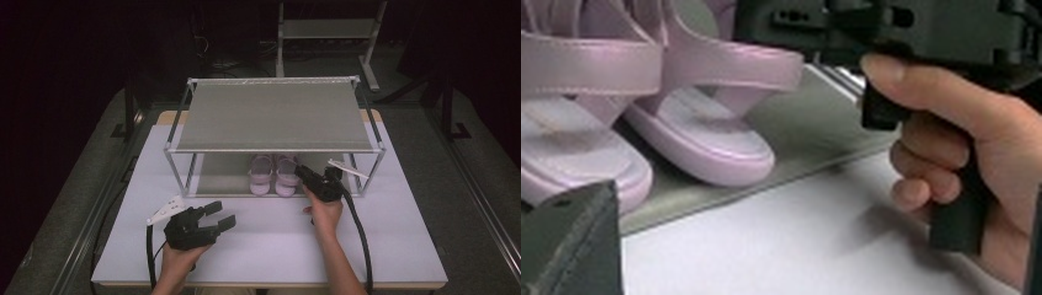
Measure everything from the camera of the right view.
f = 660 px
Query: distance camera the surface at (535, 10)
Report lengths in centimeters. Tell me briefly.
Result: The estimated depth of the surface at (535, 10) from the camera is 25.0 cm.
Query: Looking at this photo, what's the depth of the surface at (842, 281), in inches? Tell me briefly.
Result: Measured from the camera, the surface at (842, 281) is 10.9 in away.
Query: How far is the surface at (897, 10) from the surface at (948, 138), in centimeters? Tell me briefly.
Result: Straight-line distance, the surface at (897, 10) to the surface at (948, 138): 6.1 cm.
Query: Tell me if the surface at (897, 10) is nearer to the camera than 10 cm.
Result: no
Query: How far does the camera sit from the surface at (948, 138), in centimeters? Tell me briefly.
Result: Along the camera's viewing axis, the surface at (948, 138) is 29.5 cm out.
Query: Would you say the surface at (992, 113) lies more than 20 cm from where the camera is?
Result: yes
